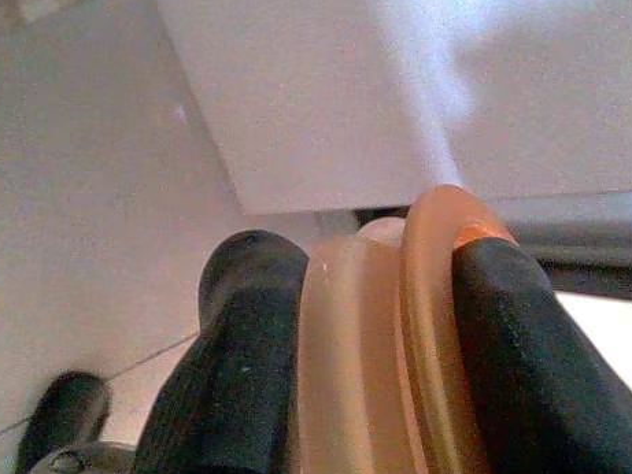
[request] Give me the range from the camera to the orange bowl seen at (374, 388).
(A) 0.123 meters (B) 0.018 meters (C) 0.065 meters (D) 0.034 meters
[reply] C
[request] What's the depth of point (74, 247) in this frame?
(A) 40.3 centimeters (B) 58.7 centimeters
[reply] B
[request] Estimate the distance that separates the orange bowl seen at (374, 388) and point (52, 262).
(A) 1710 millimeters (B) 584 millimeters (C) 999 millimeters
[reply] B
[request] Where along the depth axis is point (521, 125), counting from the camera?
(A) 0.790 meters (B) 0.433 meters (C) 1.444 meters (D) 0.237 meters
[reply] D
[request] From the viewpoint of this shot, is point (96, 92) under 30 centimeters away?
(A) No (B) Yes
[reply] A
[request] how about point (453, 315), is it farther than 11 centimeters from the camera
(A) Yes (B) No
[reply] B
